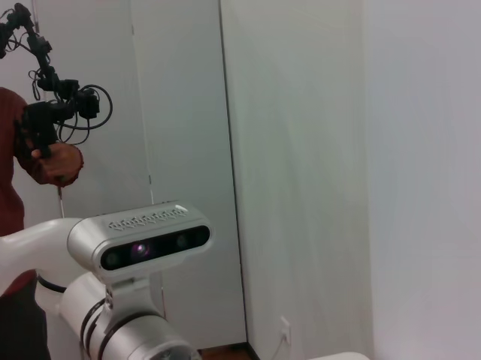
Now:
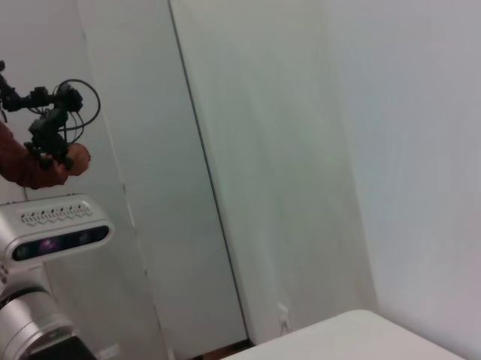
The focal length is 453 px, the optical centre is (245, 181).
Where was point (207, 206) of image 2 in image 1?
[226, 209]
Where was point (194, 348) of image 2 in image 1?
[194, 343]
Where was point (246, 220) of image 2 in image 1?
[262, 230]
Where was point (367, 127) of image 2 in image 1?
[389, 187]
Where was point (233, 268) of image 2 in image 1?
[243, 273]
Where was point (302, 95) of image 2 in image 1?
[334, 127]
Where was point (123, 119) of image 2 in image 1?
[159, 114]
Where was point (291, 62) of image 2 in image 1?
[328, 93]
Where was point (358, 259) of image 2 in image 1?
[365, 295]
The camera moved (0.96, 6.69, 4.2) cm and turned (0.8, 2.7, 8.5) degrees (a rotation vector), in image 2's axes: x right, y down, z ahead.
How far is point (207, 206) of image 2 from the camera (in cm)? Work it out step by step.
Match in image 1: (226, 209)
Lens distortion: small
With the camera's turn undone = (226, 209) rotated by (-0.8, -2.7, -8.5) degrees = (209, 220)
Disparity in y = 220 − 206 = 14 px
Pixels from centre = 220 − 181 = 39 px
Depth = (focal length × move down − pixels from centre × move ahead) ÷ disparity = (453 × 6.69 − 39 × 4.2) ÷ 14 = (3030.57 − 163.8) ÷ 14 = 2866.77 ÷ 14 = 204.8 cm
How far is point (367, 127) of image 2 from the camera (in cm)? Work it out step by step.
Match in image 1: (389, 187)
Lens distortion: small
With the camera's turn undone = (389, 187) rotated by (-0.8, -2.7, -8.5) degrees = (366, 174)
Disparity in y = 174 − 127 = 47 px
Pixels from centre = 174 − 181 = -7 px
Depth = (focal length × move down − pixels from centre × move ahead) ÷ disparity = (453 × 6.69 − (-7) × 4.2) ÷ 47 = (3030.57 − (-29.4)) ÷ 47 = 3059.97 ÷ 47 = 65.1 cm
